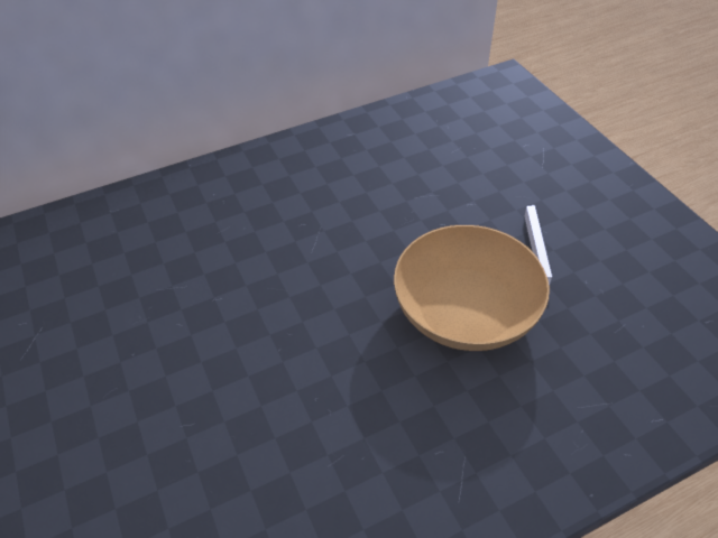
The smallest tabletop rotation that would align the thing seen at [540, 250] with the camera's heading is 2°.
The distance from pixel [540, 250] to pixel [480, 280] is 9 cm.
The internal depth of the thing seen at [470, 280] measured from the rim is 5 cm.
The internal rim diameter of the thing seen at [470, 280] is 17 cm.
